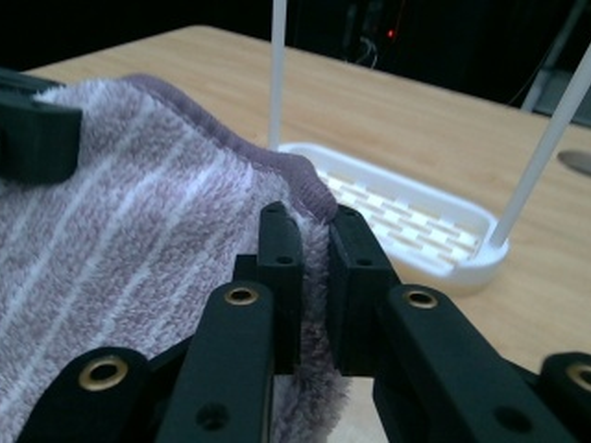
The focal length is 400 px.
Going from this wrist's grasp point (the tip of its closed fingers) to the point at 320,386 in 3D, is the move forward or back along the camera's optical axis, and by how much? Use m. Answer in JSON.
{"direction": "back", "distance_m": 0.027}

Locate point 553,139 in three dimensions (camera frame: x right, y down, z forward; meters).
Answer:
(0.118, -0.038, 0.189)

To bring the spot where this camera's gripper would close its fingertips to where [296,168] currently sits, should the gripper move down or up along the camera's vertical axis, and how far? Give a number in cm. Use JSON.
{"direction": "up", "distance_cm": 2.0}

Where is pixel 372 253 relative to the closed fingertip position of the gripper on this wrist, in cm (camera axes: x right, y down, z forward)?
(1.2, 0.0, -3.4)

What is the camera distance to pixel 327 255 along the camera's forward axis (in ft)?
0.30

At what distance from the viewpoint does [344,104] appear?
0.44 metres

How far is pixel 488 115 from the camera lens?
441 millimetres

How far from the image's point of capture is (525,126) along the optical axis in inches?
16.76

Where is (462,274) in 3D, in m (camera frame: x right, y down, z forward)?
(0.091, 0.029, 0.224)

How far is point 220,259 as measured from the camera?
10.3cm

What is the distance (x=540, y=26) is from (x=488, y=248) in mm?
1849

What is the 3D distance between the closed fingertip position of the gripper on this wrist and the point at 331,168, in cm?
19.8

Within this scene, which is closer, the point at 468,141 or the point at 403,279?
the point at 403,279

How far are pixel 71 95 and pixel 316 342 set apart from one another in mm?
99

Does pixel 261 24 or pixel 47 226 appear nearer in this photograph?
pixel 47 226

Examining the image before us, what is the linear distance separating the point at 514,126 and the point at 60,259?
17.36 inches

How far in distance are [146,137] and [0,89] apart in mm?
43

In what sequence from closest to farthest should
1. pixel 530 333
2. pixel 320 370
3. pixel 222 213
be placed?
pixel 320 370
pixel 222 213
pixel 530 333

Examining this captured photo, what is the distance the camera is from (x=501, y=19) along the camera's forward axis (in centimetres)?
172.4

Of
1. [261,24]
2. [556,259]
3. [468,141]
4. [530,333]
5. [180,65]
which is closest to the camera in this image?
[530,333]

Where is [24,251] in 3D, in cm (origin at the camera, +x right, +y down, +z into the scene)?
(-8.1, 0.9, 11.5)

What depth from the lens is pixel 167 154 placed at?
0.12 metres

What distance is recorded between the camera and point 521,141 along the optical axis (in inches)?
15.78

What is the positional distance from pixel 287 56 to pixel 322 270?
0.51m

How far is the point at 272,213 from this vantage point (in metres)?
0.10

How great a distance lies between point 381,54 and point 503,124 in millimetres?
1698
